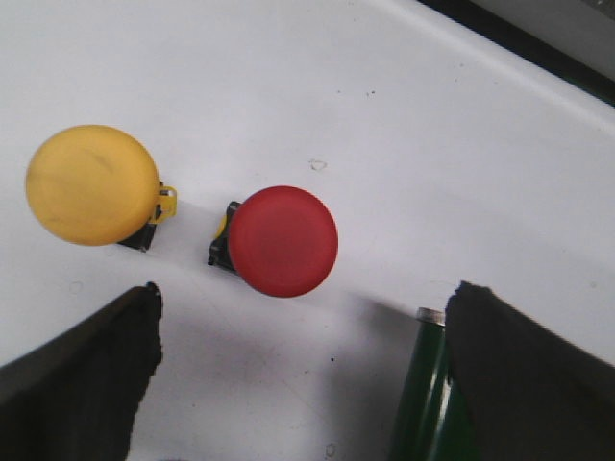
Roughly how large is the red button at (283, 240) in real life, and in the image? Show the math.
Physical size ≈ 3.8 cm
Endpoints: (283, 186), (283, 296)
Size in the image = 296 - 186 = 110 px
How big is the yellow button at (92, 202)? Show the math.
Physical size ≈ 3.8 cm
Endpoints: (92, 125), (92, 244)
Size in the image = 244 - 125 = 119 px
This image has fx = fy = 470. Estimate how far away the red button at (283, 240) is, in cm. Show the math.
Distance from the camera = focal length · physical size / size in the image = 470 · 3.8 / 110 = 16.2 cm
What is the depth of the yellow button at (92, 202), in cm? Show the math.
Distance from the camera = focal length · physical size / size in the image = 470 · 3.8 / 119 = 15.0 cm
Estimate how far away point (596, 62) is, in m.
0.288
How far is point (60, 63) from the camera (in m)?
0.220
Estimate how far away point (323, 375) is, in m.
0.232
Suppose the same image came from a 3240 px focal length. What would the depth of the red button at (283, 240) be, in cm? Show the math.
Distance from the camera = focal length · physical size / size in the image = 3240 · 3.8 / 110 = 111.9 cm
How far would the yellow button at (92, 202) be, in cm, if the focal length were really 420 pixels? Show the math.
Distance from the camera = focal length · physical size / size in the image = 420 · 3.8 / 119 = 13.4 cm
